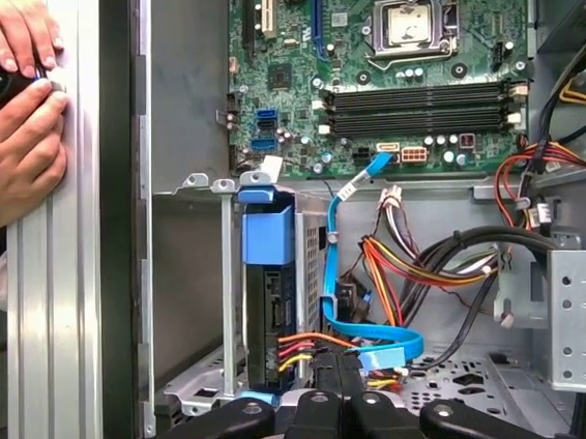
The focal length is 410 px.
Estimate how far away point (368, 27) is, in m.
0.341
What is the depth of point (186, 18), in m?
0.312
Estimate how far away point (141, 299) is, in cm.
21.9
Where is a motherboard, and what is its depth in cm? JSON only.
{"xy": [360, 59], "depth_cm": 34.5}
